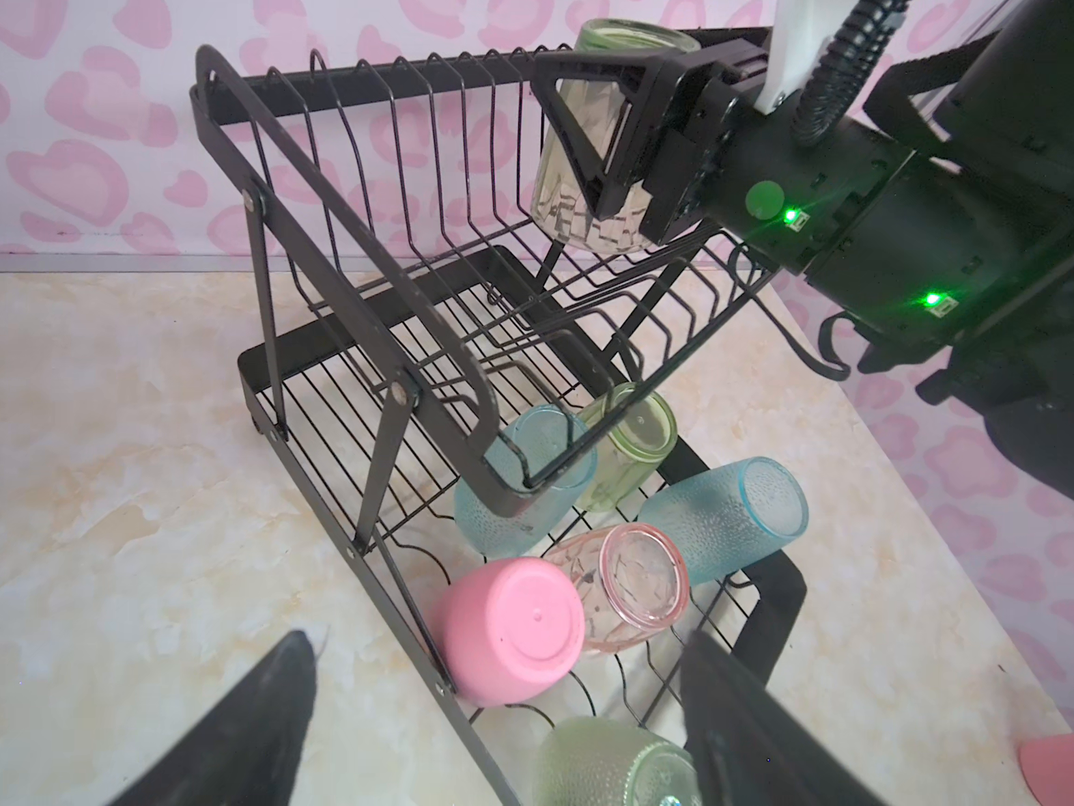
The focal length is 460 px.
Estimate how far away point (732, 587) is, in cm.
43.5
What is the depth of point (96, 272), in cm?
39.9
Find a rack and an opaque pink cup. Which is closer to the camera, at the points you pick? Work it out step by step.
Rack: pixel (499, 300), depth ≈ 50.5 cm
Opaque pink cup: pixel (508, 616), depth ≈ 23.9 cm
Compare the depths: 23.9 < 50.5
Closer to the camera: opaque pink cup
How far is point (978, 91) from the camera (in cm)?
14.3
